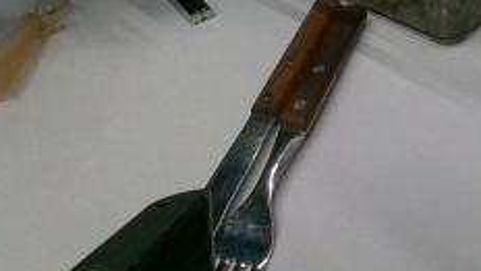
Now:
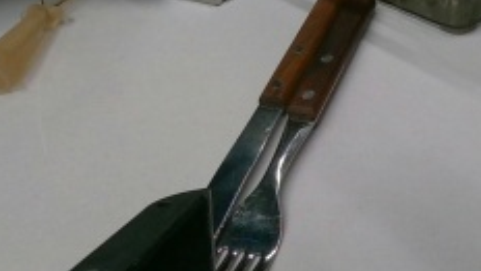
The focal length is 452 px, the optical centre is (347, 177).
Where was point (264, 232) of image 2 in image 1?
[255, 241]
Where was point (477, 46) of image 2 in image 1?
[467, 57]
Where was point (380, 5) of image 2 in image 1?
[371, 15]
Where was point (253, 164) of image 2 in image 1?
[246, 173]
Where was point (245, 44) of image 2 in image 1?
[238, 54]
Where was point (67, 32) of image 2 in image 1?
[60, 40]
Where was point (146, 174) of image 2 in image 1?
[138, 183]
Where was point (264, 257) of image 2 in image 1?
[256, 266]
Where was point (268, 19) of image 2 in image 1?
[261, 29]
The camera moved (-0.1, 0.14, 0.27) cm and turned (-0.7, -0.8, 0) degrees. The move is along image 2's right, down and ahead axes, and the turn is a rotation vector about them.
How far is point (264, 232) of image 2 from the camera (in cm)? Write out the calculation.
In image 1: (255, 241)
Lens distortion: small
With the camera's turn undone = (255, 241) rotated by (0.7, 0.8, 0) degrees = (262, 235)
Parallax in y = 235 − 232 = 3 px, too small to triangulate
Depth by eye ≈ 16.2 cm
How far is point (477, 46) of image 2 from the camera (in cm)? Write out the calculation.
In image 1: (467, 57)
Lens distortion: small
With the camera's turn undone = (467, 57) rotated by (0.7, 0.8, 0) degrees = (474, 51)
Parallax in y = 51 − 46 = 5 px, too small to triangulate
Depth by eye ≈ 22.0 cm
